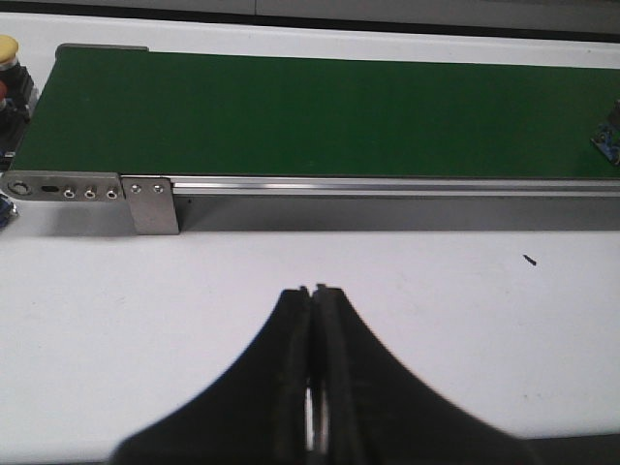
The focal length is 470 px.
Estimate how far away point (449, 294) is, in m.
0.383
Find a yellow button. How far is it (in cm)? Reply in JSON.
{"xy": [10, 46], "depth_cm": 41.1}
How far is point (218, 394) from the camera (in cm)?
7.1
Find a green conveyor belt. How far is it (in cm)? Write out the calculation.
Location: (126, 111)
Opposite edges: (38, 108), (595, 130)
Size in the image = √((595 − 38)² + (130 − 108)²) = 557 px
True size ≈ 46.4 cm
Distance from the camera = focal length × true size ÷ size in the image = 470 × 46.4 ÷ 557 = 39.2 cm
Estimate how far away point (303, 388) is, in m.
0.081
